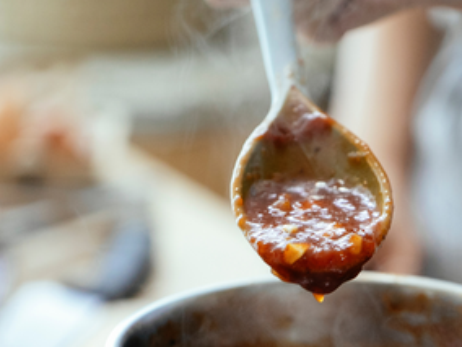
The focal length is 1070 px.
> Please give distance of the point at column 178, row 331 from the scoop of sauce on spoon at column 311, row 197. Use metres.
Roughly 0.096 metres in a straight line.
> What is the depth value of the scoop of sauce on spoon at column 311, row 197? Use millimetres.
536 millimetres.
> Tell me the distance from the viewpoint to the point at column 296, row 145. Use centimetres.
Estimated at 54.4 centimetres.
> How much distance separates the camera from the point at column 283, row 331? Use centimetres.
It's about 54.8 centimetres away.
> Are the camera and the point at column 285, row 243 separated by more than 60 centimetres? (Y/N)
N
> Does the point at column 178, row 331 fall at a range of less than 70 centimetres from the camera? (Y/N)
Y
